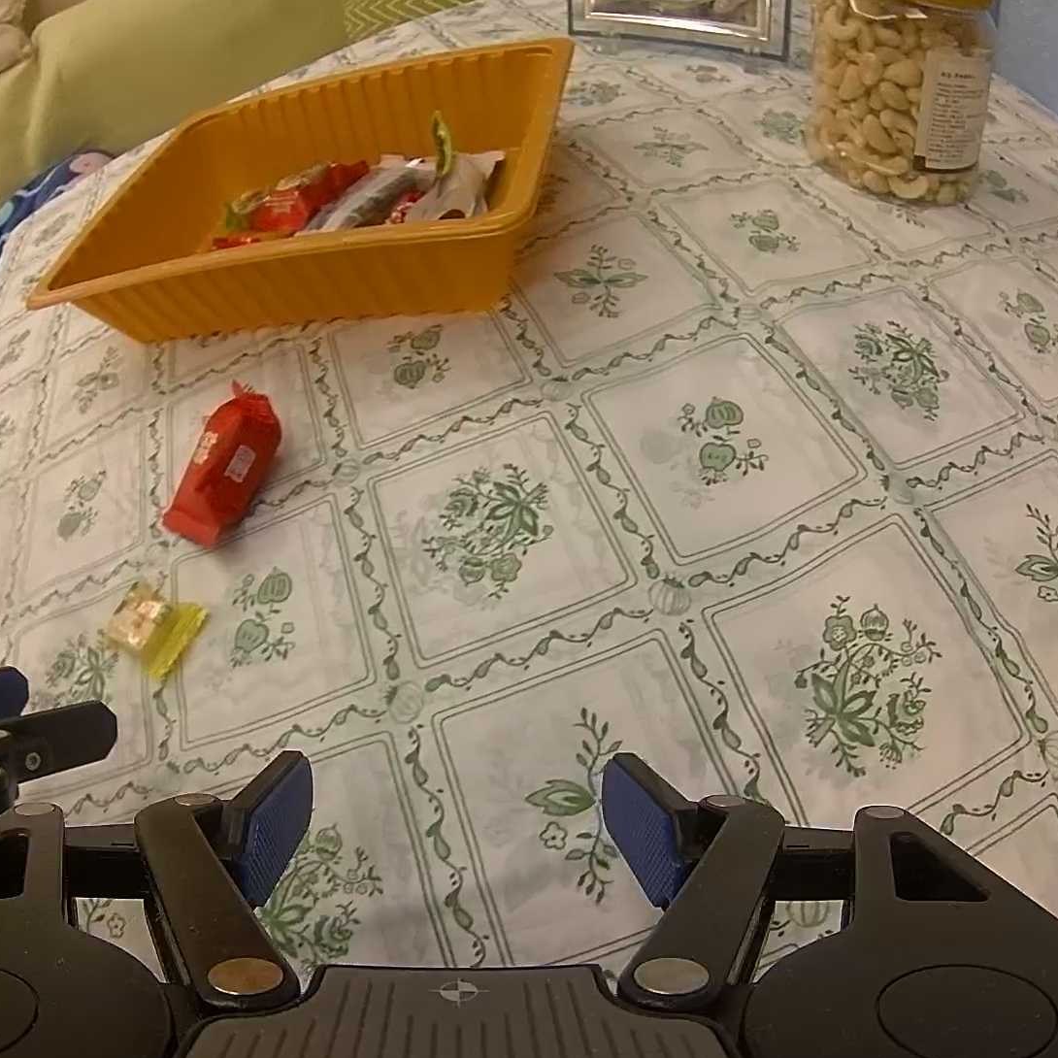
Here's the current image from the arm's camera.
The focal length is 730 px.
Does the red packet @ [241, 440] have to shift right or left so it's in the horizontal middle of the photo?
Right.
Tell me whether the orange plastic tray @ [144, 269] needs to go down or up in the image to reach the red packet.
Down.
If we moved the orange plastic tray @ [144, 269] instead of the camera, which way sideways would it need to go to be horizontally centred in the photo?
Right.
